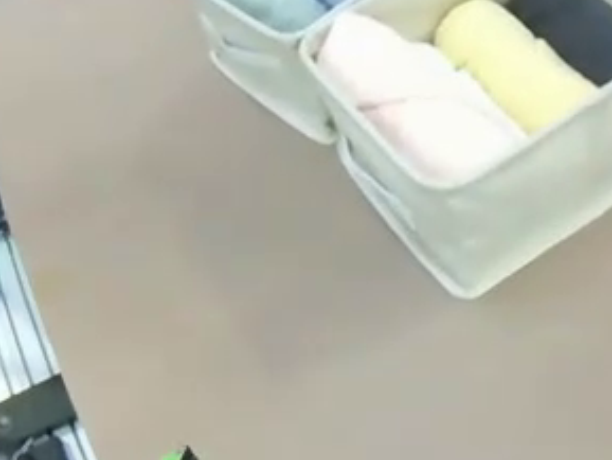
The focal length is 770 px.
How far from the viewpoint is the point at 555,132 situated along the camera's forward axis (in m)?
0.510

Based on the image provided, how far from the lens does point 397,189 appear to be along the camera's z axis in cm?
57.0

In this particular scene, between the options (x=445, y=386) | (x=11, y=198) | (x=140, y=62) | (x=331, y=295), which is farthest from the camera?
(x=140, y=62)

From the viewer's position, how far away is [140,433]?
0.631 meters

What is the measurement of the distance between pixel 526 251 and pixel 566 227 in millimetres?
41

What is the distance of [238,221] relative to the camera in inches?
28.44

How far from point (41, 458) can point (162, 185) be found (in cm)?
33.1

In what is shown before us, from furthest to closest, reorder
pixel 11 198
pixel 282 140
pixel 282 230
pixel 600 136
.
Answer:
pixel 11 198
pixel 282 140
pixel 282 230
pixel 600 136

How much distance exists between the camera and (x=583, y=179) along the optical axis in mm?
566

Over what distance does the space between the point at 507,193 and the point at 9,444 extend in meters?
0.621

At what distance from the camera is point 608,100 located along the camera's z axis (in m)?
0.514

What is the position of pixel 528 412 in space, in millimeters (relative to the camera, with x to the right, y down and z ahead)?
(165, 136, 547)

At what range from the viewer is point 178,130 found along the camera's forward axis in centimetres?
81.2

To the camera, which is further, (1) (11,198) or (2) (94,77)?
(2) (94,77)

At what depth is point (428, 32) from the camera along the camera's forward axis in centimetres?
69.4

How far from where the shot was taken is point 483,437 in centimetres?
54.7

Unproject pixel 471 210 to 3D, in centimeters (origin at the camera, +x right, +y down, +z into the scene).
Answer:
(11.4, -1.3, 52.3)

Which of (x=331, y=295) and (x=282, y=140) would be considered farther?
(x=282, y=140)

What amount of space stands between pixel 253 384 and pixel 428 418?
0.491ft

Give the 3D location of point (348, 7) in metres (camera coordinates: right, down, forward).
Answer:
(0.033, -0.189, 0.637)

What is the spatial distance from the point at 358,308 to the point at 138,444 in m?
0.220

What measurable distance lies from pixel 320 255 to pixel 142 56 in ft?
1.267
